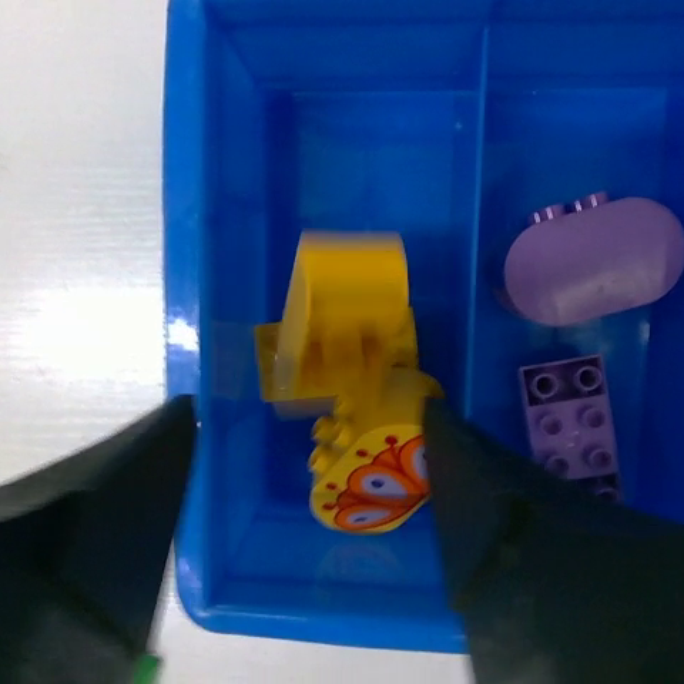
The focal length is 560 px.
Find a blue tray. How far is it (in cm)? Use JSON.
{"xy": [428, 120], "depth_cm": 22.7}
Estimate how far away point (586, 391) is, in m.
0.211
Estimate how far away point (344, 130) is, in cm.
23.1
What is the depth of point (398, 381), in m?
0.198
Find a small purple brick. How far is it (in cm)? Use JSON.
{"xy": [565, 392], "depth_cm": 21.5}
